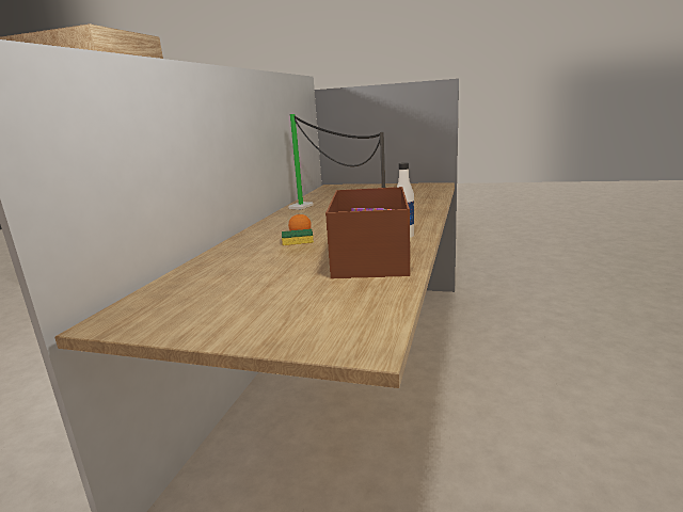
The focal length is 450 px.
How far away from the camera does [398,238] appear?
1081mm

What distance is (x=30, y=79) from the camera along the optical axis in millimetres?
871

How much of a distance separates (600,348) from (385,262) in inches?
50.36

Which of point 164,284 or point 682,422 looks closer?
point 164,284

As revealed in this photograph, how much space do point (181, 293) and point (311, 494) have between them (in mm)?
668

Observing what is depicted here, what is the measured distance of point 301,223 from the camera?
1484 millimetres

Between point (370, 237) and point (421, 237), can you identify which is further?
point (421, 237)

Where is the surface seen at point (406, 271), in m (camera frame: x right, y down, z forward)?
(0.160, 0.038, 1.107)

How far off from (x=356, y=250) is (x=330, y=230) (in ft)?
0.265

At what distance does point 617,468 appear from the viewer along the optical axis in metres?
1.266

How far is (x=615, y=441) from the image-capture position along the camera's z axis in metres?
1.365

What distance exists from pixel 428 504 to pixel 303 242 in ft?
2.702

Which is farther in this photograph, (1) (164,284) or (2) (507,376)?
(2) (507,376)

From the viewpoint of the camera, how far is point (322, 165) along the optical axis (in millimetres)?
2465

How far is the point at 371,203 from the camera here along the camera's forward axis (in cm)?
135.7

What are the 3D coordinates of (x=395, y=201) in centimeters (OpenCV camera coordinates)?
(16.3, -16.6, 135.0)

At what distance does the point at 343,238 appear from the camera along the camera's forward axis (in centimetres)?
109.1
